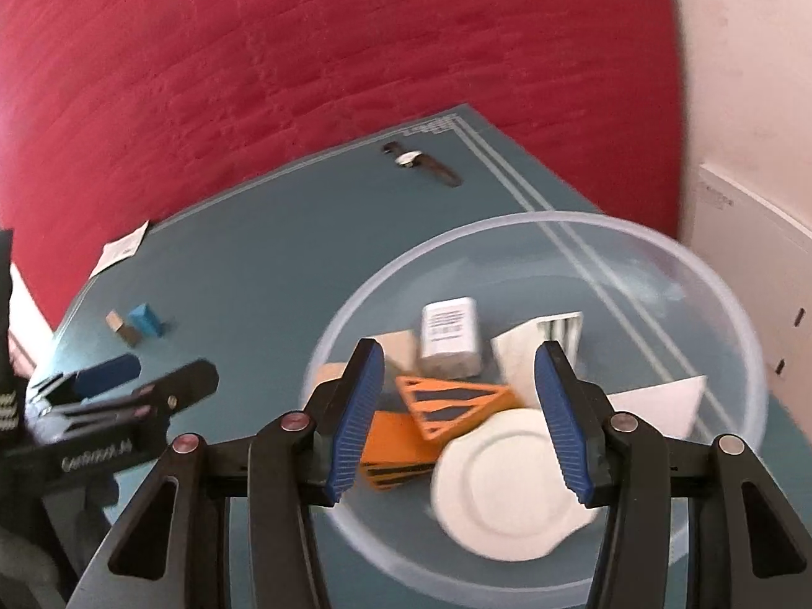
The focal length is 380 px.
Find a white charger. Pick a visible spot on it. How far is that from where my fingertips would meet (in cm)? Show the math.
Where the fingertips would meet: at (459, 354), depth ≈ 12.9 cm
White charger: at (450, 337), depth ≈ 19.7 cm
Forward = object depth - fingertip depth = 19.7 - 12.9 = 6.8 cm
Right of the fingertips ≈ -0.4 cm
Down from the fingertips ≈ 1.0 cm
Total distance = sqrt(forward^2 + right^2 + down^2) = sqrt(6.8^2 + (-0.4)^2 + 1.0^2) = 6.9 cm
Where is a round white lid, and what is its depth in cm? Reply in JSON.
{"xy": [506, 492], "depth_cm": 12.6}
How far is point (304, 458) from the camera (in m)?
0.068
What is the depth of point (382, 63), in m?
0.549
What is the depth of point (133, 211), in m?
0.538
